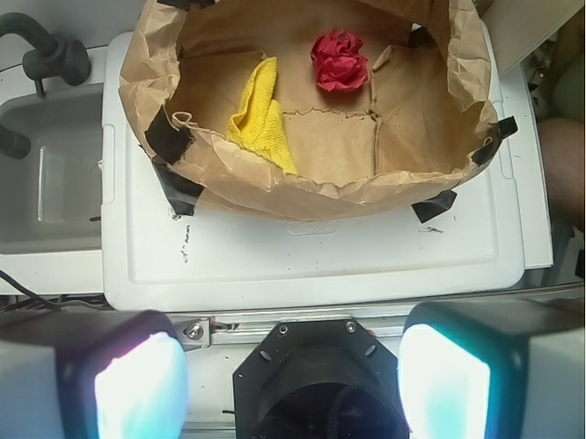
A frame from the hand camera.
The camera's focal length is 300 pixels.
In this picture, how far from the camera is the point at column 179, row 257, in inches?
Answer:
Somewhere near 11 inches.
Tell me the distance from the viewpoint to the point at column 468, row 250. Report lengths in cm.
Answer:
Looks like 29 centimeters.
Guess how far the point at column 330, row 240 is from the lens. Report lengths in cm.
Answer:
That's 29 centimeters.
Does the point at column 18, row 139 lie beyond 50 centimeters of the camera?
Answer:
Nope.
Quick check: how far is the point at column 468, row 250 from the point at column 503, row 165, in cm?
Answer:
Looks like 10 centimeters.
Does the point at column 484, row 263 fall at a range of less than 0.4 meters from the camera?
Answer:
Yep.
